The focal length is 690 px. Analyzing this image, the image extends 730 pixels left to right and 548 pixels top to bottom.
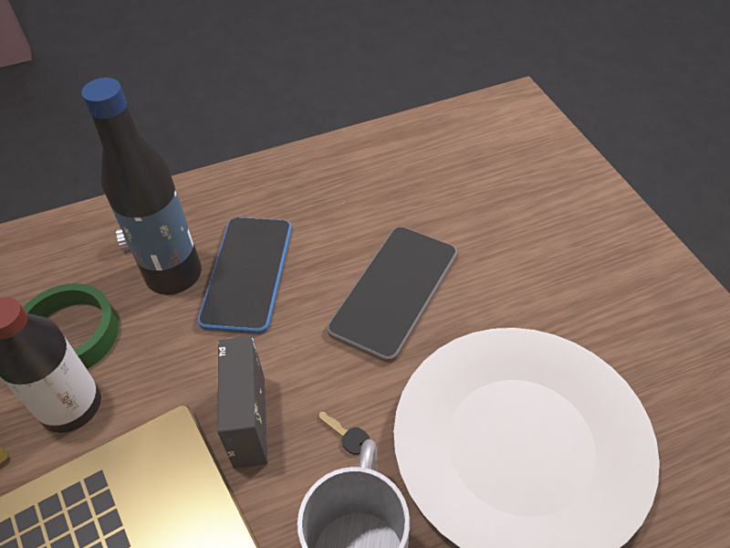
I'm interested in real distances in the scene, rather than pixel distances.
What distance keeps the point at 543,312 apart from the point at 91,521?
1.458ft

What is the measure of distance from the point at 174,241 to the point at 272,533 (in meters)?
0.282

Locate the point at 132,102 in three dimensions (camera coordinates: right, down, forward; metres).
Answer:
(-0.721, -0.531, 2.132)

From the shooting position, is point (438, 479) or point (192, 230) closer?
point (438, 479)

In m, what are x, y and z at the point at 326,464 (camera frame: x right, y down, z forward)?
(-0.033, 0.162, 0.586)

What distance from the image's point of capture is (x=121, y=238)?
0.726 meters

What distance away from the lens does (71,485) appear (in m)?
0.567

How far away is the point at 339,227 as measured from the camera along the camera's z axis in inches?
29.74

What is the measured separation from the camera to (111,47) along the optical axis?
2.321 meters

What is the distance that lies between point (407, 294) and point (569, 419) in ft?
0.634

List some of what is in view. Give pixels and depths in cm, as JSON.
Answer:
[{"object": "bottle", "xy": [141, 194], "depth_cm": 59.6}, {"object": "phone", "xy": [392, 293], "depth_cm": 68.7}, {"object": "key", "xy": [348, 436], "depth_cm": 59.8}]

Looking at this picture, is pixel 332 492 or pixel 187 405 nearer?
pixel 332 492

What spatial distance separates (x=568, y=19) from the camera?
2351mm

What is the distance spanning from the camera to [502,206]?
0.768 metres

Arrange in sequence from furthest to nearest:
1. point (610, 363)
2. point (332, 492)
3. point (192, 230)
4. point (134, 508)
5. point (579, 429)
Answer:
point (192, 230) → point (610, 363) → point (579, 429) → point (134, 508) → point (332, 492)

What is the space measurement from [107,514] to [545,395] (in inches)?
15.12

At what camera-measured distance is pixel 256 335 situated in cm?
67.0

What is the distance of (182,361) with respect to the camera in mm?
654
